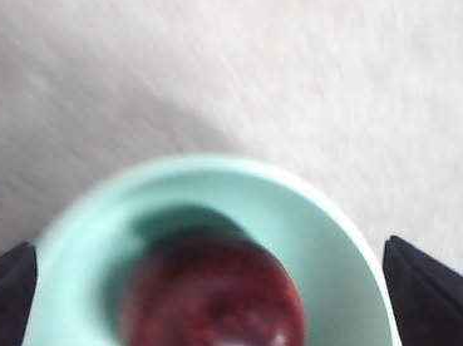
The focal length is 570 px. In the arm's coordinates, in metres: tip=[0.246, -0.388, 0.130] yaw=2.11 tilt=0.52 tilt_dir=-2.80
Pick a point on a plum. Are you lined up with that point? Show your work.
Plum: at (210, 325)
Where the gripper would land: (194, 238)
Gap right in the picture: about 0.003 m
Gap up in the picture: about -0.024 m
Picture right, in the arm's axes = (cos(yaw), sin(yaw)) = (cos(2.11), sin(2.11)) = (-0.513, 0.858)
Picture up, in the arm's axes = (-sin(yaw), cos(yaw)) = (-0.858, -0.513)
Move = gap right * picture right + gap up * picture up = 0.003 * (-0.513, 0.858) + (-0.024) * (-0.858, -0.513) = (0.019, 0.015) m
Goal = tip + move = (0.246, -0.388) + (0.019, 0.015) = (0.265, -0.373) m
Distance to move = sqrt(0.019^2 + 0.015^2) = 0.024 m
Lined up (within 0.02 m)? 0.024 >= 0.02, so no
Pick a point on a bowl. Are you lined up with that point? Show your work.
Bowl: at (341, 256)
Where the gripper would land: (194, 238)
Gap right in the picture: about 0.048 m
Gap up in the picture: about -0.007 m
Picture right, in the arm's axes = (cos(yaw), sin(yaw)) = (cos(2.11), sin(2.11)) = (-0.513, 0.858)
Picture up, in the arm's axes = (-sin(yaw), cos(yaw)) = (-0.858, -0.513)
Move = gap right * picture right + gap up * picture up = 0.048 * (-0.513, 0.858) + (-0.007) * (-0.858, -0.513) = (-0.019, 0.045) m
Goal = tip + move = (0.246, -0.388) + (-0.019, 0.045) = (0.227, -0.343) m
Distance to move = sqrt((-0.019)^2 + 0.045^2) = 0.049 m
Lined up (within 0.02 m)? 0.049 >= 0.02, so no
